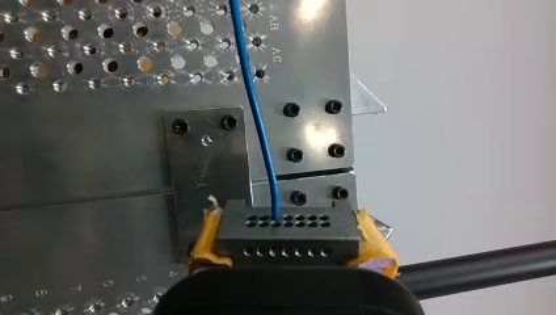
* **3D distance between the point at (55, 147) and the grey connector located at (289, 230):** 18.7cm
* **distance from camera to the point at (380, 49):** 30.7cm
* **distant one of the point at (460, 142), the grey connector located at (289, 230):** the point at (460, 142)
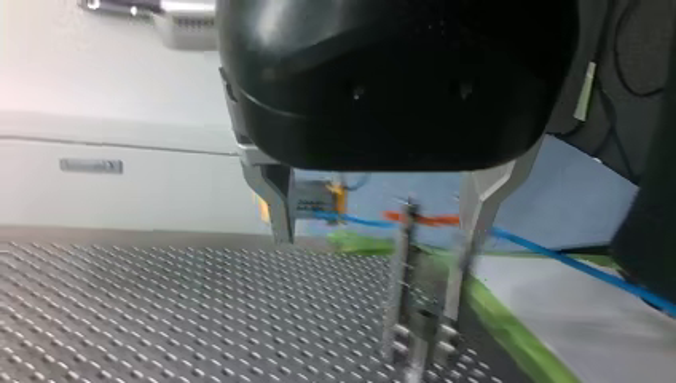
* **3D distance between the point at (91, 98) and the slim metal post located at (404, 284):** 122.7cm
* **distance from camera to the slim metal post located at (404, 284):** 17.8cm
* **distant one of the point at (579, 332), the point at (91, 98):** the point at (91, 98)
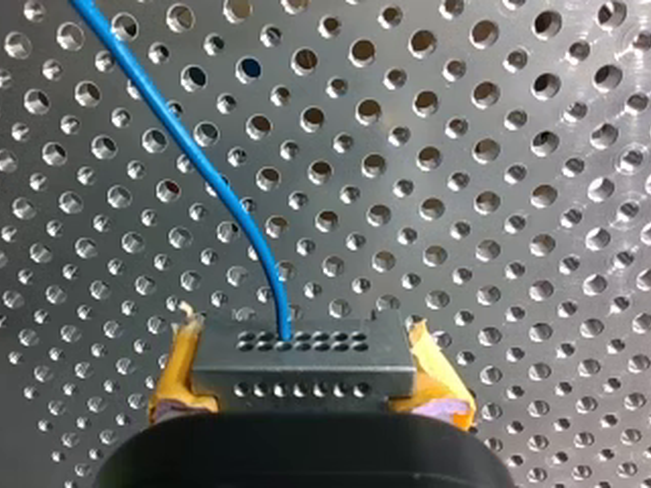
* **3D distance between the point at (173, 403) and the black connector located at (304, 342):** 2.7cm
* **distance from camera to the black connector located at (304, 342):** 11.6cm
* **distant one of the point at (497, 263), the point at (259, 27):** the point at (497, 263)
